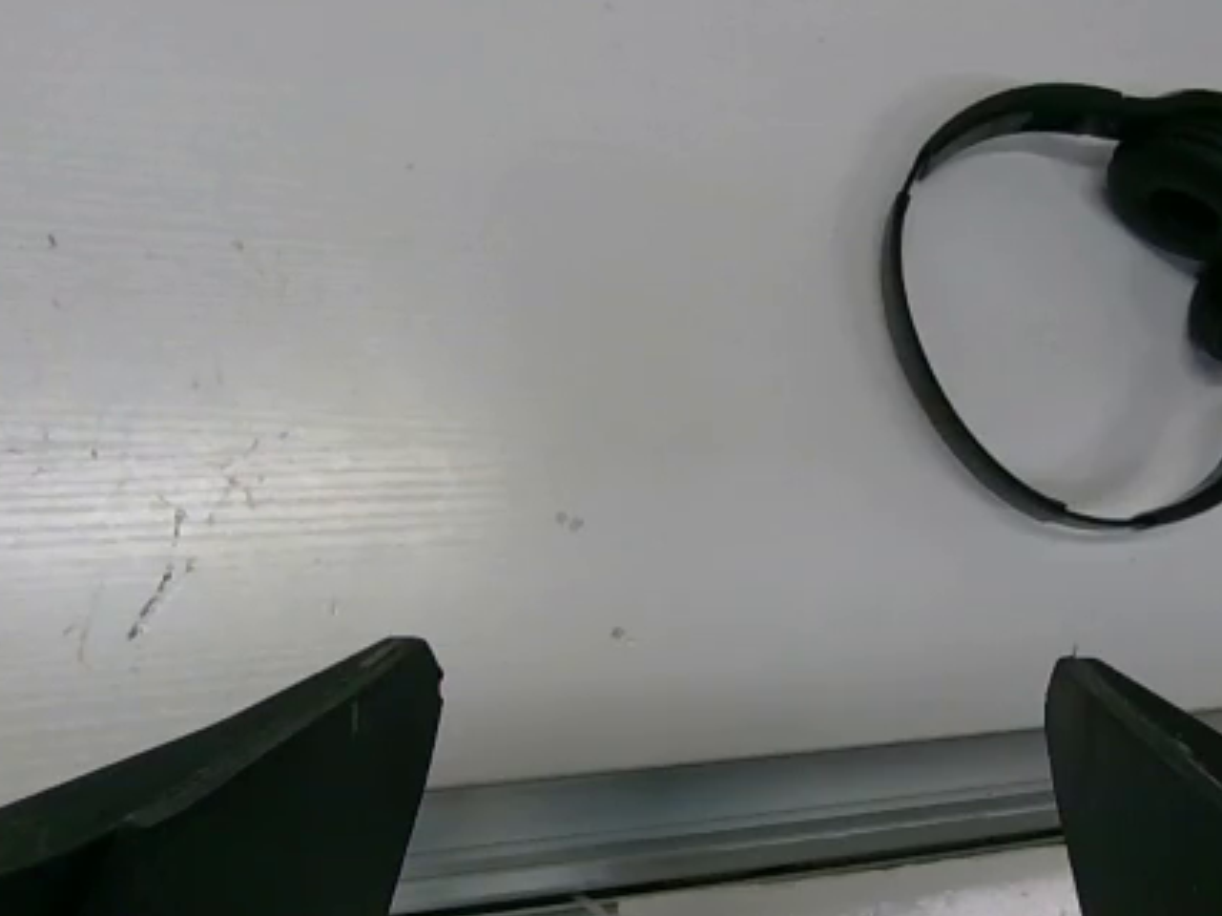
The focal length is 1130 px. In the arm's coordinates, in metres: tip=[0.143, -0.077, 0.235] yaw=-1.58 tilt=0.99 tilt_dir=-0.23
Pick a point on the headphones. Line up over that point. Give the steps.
Headphones: at (1203, 178)
Spot straight below the gripper: (541, 644)
Gap right in the picture: about 0.220 m
Gap up in the picture: about 0.166 m
Picture right, in the arm's axes = (cos(yaw), sin(yaw)) = (cos(-1.58), sin(-1.58)) = (-0.009, -1.000)
Picture up, in the arm's axes = (-sin(yaw), cos(yaw)) = (1.000, -0.009)
Move = gap right * picture right + gap up * picture up = 0.220 * (-0.009, -1.000) + 0.166 * (1.000, -0.009) = (0.164, -0.221) m
Goal = tip + move = (0.143, -0.077) + (0.164, -0.221) = (0.307, -0.298) m
Distance to move = sqrt(0.164^2 + (-0.221)^2) = 0.275 m
Lined up already (within 0.02 m)? 0.275 >= 0.02, so no
